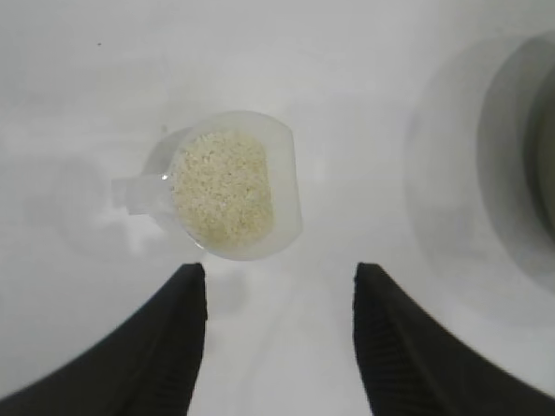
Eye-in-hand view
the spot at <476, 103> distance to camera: 35 cm
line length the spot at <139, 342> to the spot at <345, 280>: 24 cm
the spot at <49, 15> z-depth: 27 cm
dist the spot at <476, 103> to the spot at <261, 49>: 17 cm
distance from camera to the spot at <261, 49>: 31 cm
